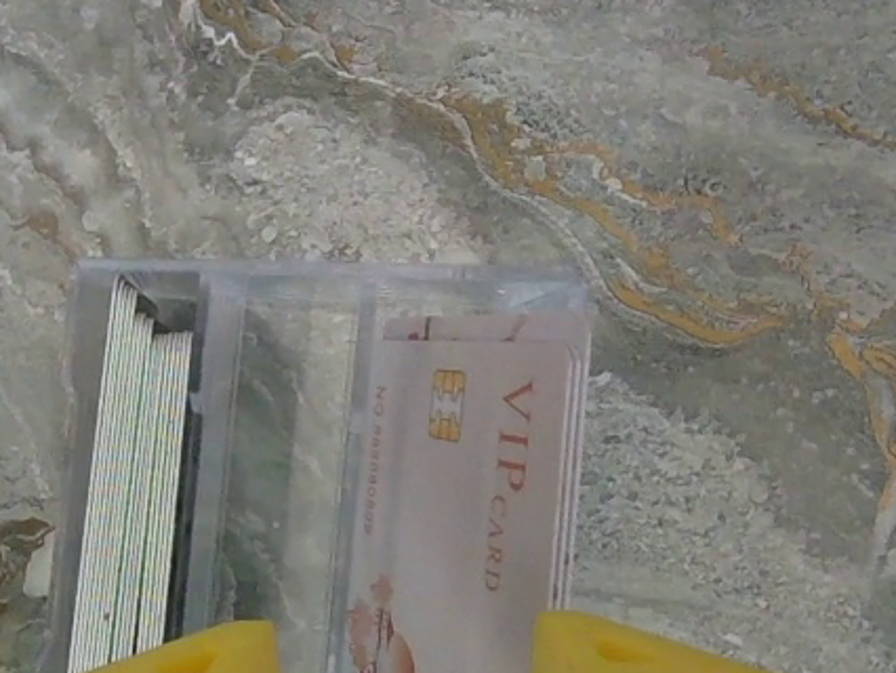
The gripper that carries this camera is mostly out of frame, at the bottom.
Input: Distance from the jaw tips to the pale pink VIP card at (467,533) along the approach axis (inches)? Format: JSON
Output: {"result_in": 1.0}
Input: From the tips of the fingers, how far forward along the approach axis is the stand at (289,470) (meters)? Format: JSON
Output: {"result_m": 0.093}
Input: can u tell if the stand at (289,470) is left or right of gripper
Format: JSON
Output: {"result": "left"}
